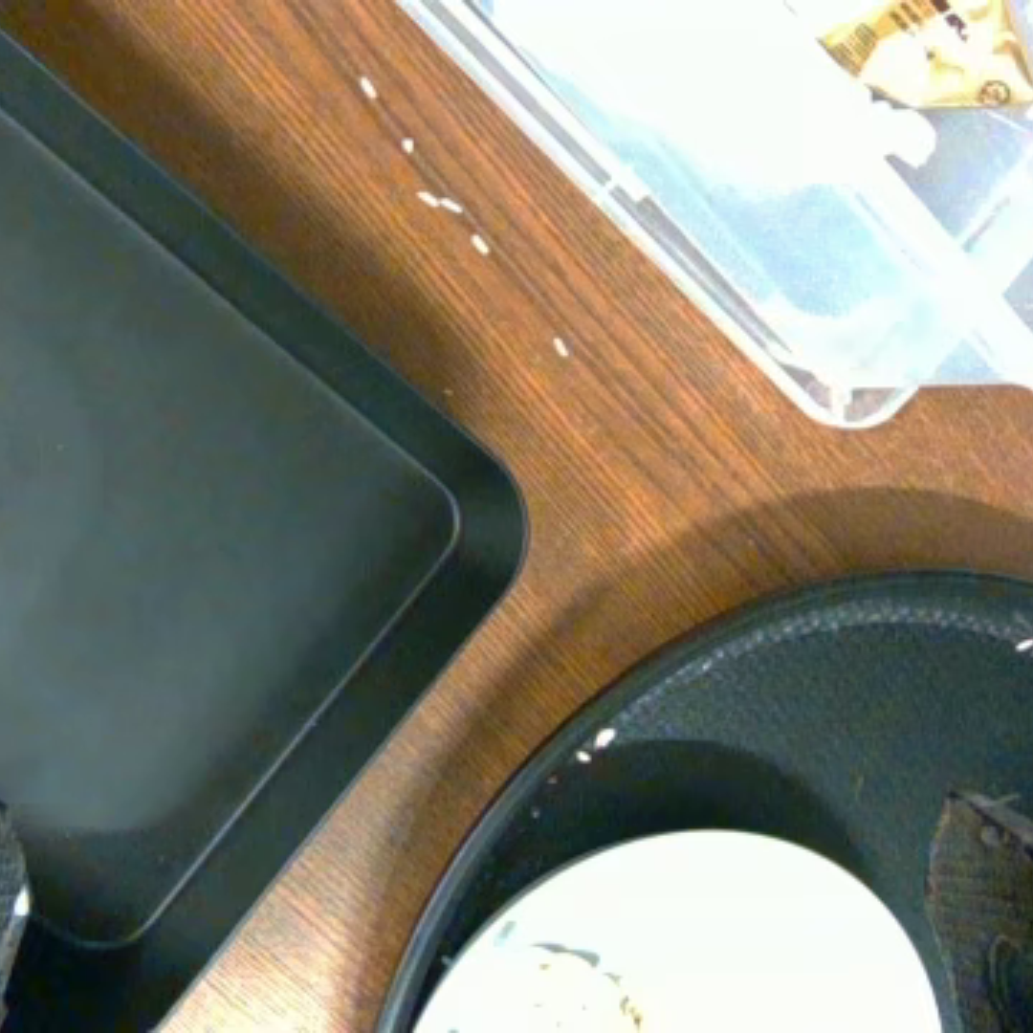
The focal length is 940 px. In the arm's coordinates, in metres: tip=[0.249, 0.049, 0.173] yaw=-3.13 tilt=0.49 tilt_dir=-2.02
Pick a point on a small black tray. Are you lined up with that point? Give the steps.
Small black tray: pixel (38, 540)
Where the gripper would land: (334, 619)
Error right in the picture ≈ -0.081 m
Error up in the picture ≈ 0.023 m
Picture right, in the arm's axes = (cos(yaw), sin(yaw)) = (cos(-3.13), sin(-3.13)) = (-1.000, -0.012)
Picture up, in the arm's axes = (-sin(yaw), cos(yaw)) = (0.012, -1.000)
Move = error right × picture right + error up × picture up = -0.081 × (-1.000, -0.012) + 0.023 × (0.012, -1.000) = (0.081, -0.022) m
Target = tip + move = (0.249, 0.049) + (0.081, -0.022) = (0.330, 0.027) m
Length of the move = √(0.081² + (-0.022)²) = 0.084 m
Lined up (within 0.02 m)? 0.084 ≥ 0.02, so no
